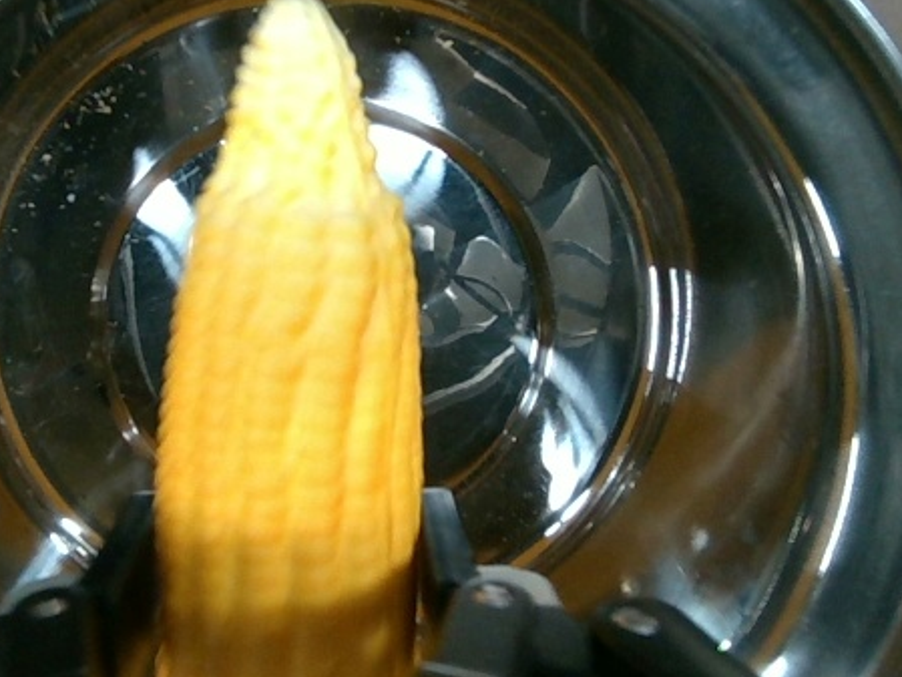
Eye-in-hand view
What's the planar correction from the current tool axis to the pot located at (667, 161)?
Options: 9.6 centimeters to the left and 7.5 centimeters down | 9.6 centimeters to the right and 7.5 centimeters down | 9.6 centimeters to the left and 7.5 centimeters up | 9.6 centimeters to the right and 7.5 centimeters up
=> 9.6 centimeters to the right and 7.5 centimeters up
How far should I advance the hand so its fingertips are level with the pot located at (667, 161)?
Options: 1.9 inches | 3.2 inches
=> 1.9 inches
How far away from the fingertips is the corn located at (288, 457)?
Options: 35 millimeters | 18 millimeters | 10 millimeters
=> 35 millimeters
